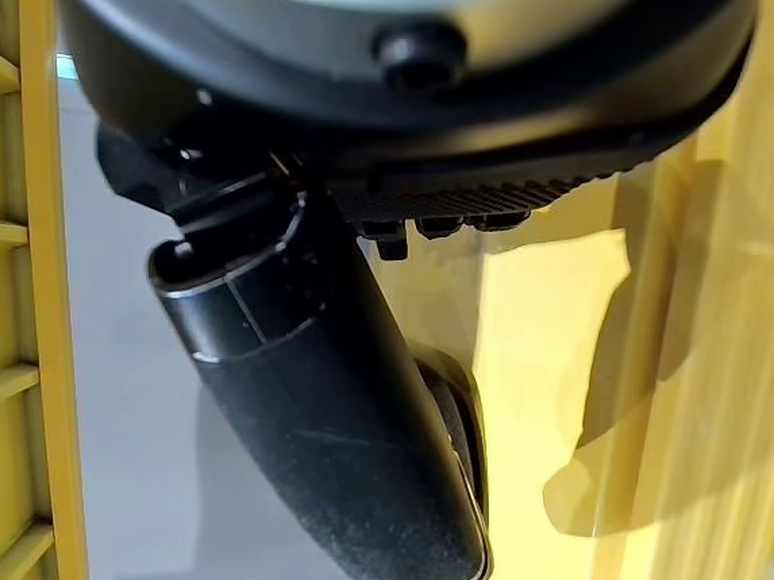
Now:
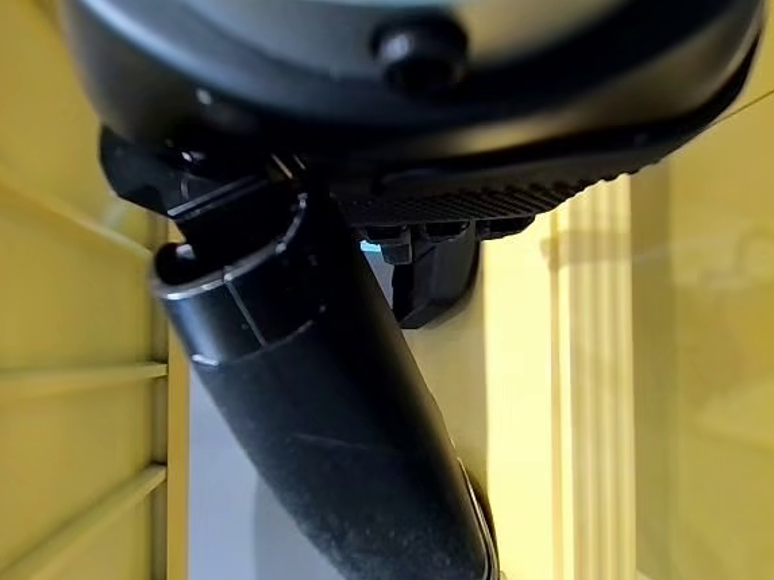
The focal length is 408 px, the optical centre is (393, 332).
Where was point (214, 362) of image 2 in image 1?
on the gripper
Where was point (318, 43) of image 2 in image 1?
on the gripper
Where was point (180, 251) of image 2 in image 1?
on the gripper
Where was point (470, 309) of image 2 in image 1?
hidden
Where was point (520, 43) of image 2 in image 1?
on the gripper
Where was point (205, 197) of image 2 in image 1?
on the gripper
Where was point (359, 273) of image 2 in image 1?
on the gripper
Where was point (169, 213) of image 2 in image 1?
on the gripper
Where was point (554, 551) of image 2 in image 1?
[609, 568]
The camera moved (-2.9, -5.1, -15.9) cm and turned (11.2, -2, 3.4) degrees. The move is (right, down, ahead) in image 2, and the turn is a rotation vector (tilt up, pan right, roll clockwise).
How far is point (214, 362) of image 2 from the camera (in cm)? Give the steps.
Same point in image 1: it moves with the camera, so can't triangulate
Depth ≈ 6.2 cm
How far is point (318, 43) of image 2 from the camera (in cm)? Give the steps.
Same point in image 1: it moves with the camera, so can't triangulate
Depth ≈ 4.3 cm
